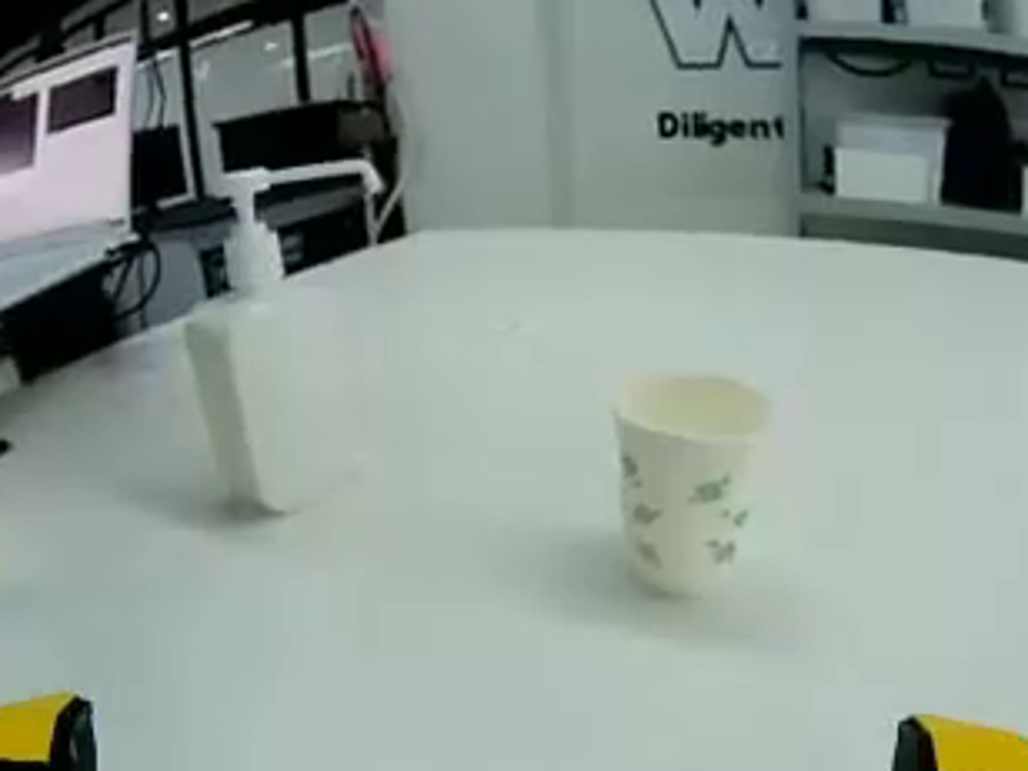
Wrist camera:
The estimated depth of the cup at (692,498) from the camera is 0.266m.
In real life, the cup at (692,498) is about 0.095m long.
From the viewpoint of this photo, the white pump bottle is 0.379m away.
